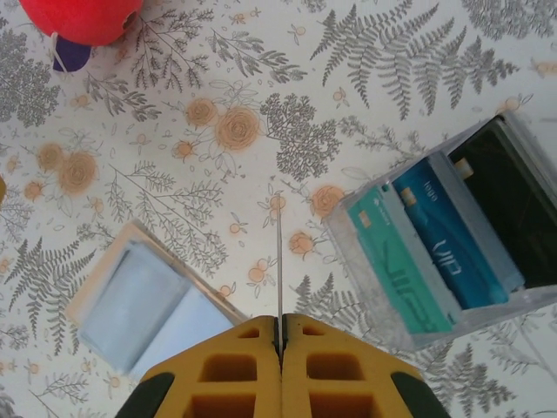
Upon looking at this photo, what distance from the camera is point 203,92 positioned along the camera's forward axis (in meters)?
0.321

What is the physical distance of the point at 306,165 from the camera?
28.3cm

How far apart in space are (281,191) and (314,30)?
5.81 inches

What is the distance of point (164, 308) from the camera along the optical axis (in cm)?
28.2

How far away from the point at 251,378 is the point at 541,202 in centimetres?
17.3

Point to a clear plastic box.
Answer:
(361, 277)

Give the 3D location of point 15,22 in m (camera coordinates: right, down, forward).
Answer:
(-0.312, -0.219, 0.402)

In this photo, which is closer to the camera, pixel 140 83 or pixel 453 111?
pixel 453 111

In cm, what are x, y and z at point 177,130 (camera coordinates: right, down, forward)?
(-9.6, -7.3, 32.1)

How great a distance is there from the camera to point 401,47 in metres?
0.279

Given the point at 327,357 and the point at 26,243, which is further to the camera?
the point at 26,243

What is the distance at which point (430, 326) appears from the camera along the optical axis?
0.674 ft

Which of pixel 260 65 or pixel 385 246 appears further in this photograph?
pixel 260 65

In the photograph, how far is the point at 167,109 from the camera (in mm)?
328

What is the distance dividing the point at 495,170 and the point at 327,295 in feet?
0.466

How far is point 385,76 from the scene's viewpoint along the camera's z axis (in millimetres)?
279

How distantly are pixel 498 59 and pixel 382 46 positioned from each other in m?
0.087

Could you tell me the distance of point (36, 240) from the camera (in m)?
0.342
